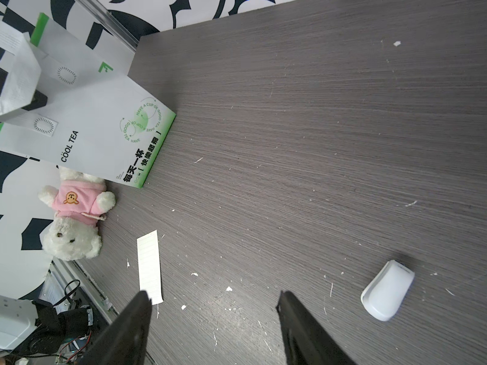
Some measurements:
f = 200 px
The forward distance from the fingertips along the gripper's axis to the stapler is 8.0 centimeters.
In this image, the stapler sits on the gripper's right.
